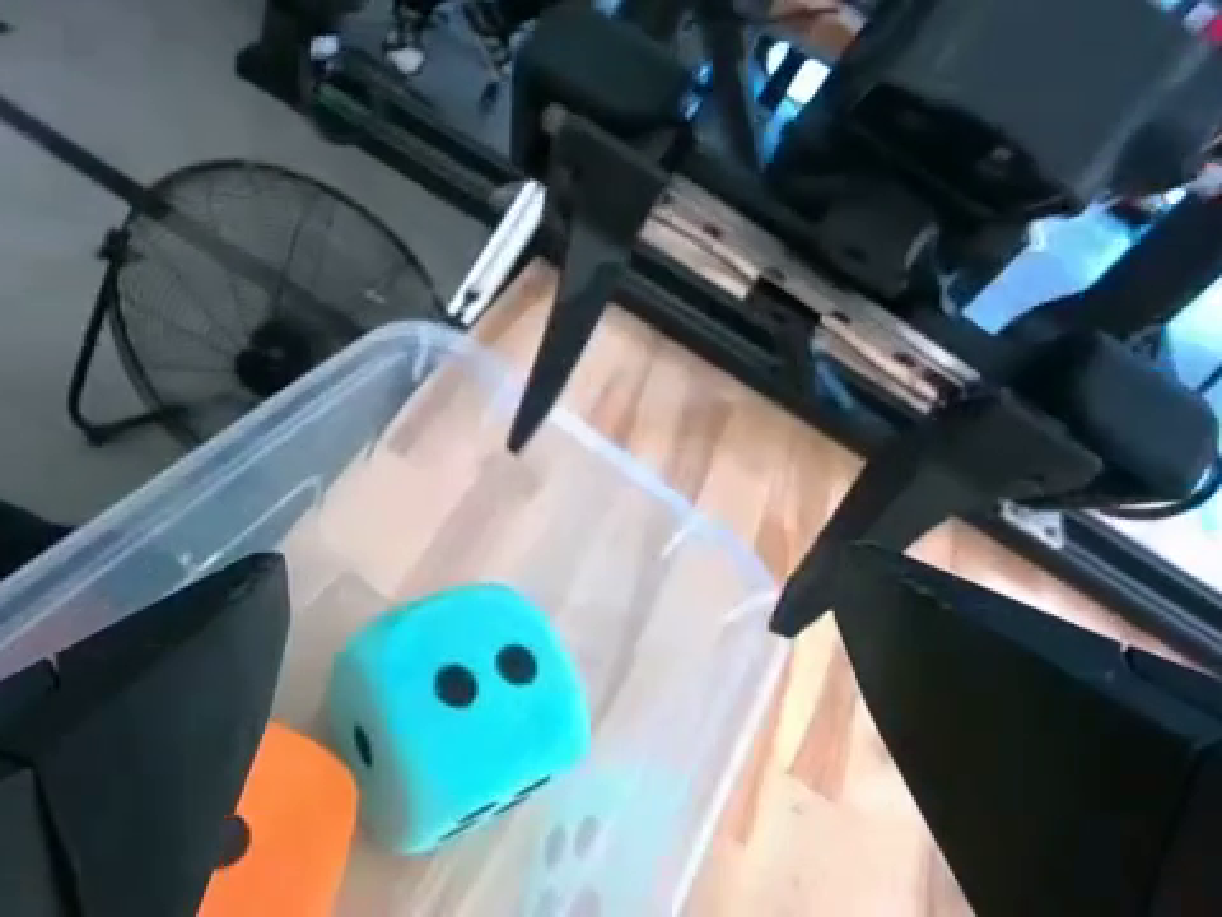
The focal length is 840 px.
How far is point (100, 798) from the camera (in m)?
0.065
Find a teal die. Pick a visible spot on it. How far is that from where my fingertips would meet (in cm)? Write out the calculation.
Where the fingertips would meet: at (585, 595), depth: about 10.9 cm
Teal die: at (454, 686), depth: about 30.7 cm
Ahead = object depth - fingertip depth = 30.7 - 10.9 = 19.8 cm
Right of the fingertips: about -2.9 cm
Down from the fingertips: about 6.7 cm
Total distance = sqrt(ahead^2 + right^2 + down^2) = sqrt(19.8^2 + (-2.9)^2 + 6.7^2) = 21.1 cm
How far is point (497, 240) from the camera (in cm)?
56.5
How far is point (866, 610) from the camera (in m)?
0.102
